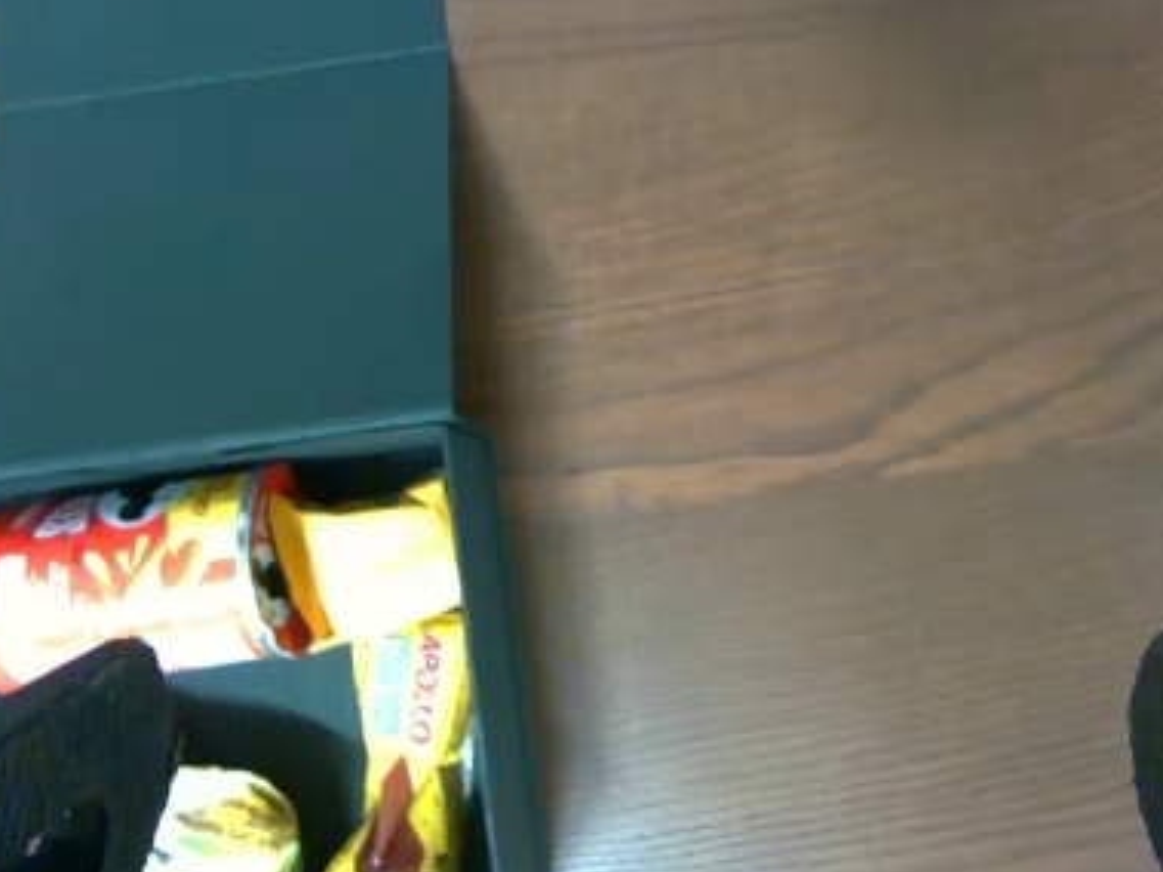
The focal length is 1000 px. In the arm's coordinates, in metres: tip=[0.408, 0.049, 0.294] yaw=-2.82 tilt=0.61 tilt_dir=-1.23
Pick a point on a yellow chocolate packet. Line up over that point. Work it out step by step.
Yellow chocolate packet: at (415, 738)
Going straight down, the gripper lands at: (649, 577)
Error right in the image ≈ -0.084 m
Error up in the image ≈ -0.056 m
Image right, in the arm's axes = (cos(yaw), sin(yaw)) = (cos(-2.82), sin(-2.82)) = (-0.949, -0.316)
Image up, in the arm's axes = (-sin(yaw), cos(yaw)) = (0.316, -0.949)
Move = error right × image right + error up × image up = -0.084 × (-0.949, -0.316) + (-0.056) × (0.316, -0.949) = (0.062, 0.080) m
Goal = tip + move = (0.408, 0.049) + (0.062, 0.080) = (0.470, 0.129) m
Length of the move = √(0.062² + 0.080²) = 0.101 m
Already lined up (within 0.02 m)? 0.101 ≥ 0.02, so no
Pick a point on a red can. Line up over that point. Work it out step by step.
Red can: at (87, 569)
Going straight down, the gripper lands at: (649, 577)
Error right in the image ≈ -0.184 m
Error up in the image ≈ 0.003 m
Image right, in the arm's axes = (cos(yaw), sin(yaw)) = (cos(-2.82), sin(-2.82)) = (-0.949, -0.316)
Image up, in the arm's axes = (-sin(yaw), cos(yaw)) = (0.316, -0.949)
Move = error right × image right + error up × image up = -0.184 × (-0.949, -0.316) + 0.003 × (0.316, -0.949) = (0.176, 0.055) m
Goal = tip + move = (0.408, 0.049) + (0.176, 0.055) = (0.584, 0.104) m
Length of the move = √(0.176² + 0.055²) = 0.184 m
Already lined up (within 0.02 m)? 0.184 ≥ 0.02, so no
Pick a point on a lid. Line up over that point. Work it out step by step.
Lid: at (185, 305)
Going straight down, the gripper lands at: (649, 577)
Error right in the image ≈ -0.165 m
Error up in the image ≈ 0.096 m
Image right, in the arm's axes = (cos(yaw), sin(yaw)) = (cos(-2.82), sin(-2.82)) = (-0.949, -0.316)
Image up, in the arm's axes = (-sin(yaw), cos(yaw)) = (0.316, -0.949)
Move = error right × image right + error up × image up = -0.165 × (-0.949, -0.316) + 0.096 × (0.316, -0.949) = (0.187, -0.039) m
Goal = tip + move = (0.408, 0.049) + (0.187, -0.039) = (0.595, 0.010) m
Length of the move = √(0.187² + (-0.039)²) = 0.191 m
Already lined up (within 0.02 m)? 0.191 ≥ 0.02, so no
